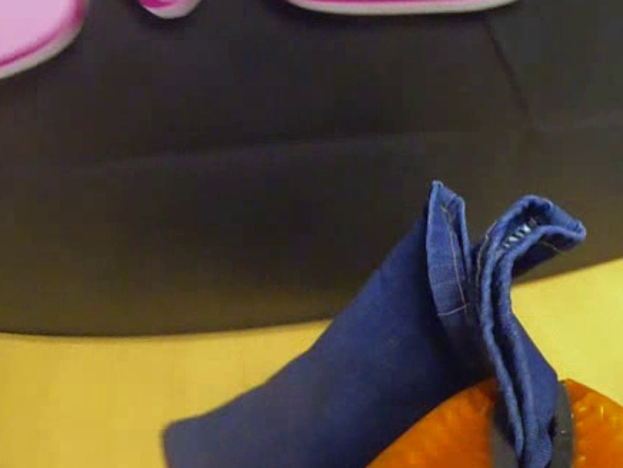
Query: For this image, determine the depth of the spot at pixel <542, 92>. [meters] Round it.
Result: 0.25m.
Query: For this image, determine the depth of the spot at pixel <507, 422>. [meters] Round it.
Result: 0.11m.
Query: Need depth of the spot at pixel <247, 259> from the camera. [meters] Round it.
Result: 0.37m.
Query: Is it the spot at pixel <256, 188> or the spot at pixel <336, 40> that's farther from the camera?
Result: The spot at pixel <256, 188>.
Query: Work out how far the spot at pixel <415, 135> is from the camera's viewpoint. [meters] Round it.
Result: 0.28m.
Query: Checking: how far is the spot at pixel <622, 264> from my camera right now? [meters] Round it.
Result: 0.42m.
